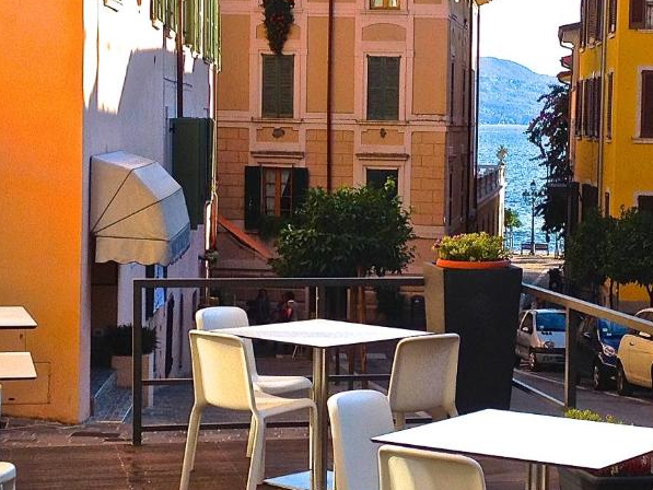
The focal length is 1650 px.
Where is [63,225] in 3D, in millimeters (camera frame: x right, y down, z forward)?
(-2154, -156, 13700)

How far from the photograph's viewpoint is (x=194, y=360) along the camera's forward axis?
29.2 feet

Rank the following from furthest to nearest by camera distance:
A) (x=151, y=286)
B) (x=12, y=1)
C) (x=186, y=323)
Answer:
1. (x=186, y=323)
2. (x=12, y=1)
3. (x=151, y=286)

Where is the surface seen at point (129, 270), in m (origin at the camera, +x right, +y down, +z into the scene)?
(-2.10, 0.27, 17.73)

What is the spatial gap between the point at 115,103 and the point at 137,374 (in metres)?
6.44

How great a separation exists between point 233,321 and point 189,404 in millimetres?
10548

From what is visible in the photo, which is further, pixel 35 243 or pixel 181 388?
pixel 181 388

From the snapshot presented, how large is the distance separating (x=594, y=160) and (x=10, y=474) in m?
44.1

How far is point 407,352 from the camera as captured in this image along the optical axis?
26.8 ft

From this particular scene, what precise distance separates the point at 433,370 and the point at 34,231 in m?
6.09

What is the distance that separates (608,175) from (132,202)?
32.5 meters

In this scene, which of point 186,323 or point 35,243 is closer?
point 35,243

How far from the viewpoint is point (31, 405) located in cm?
1360

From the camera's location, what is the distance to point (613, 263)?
3550 centimetres

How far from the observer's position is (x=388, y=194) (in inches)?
1484

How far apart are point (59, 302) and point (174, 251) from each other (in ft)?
6.81

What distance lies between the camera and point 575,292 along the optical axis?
150ft

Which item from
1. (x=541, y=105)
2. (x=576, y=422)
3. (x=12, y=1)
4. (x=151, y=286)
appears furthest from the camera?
(x=541, y=105)

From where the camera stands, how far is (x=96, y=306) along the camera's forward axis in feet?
52.0

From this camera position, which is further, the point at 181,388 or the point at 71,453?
the point at 181,388

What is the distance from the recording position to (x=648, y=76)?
143ft

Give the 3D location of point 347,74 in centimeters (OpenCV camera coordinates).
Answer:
(58, -469, 4557)

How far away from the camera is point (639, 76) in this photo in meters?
43.7
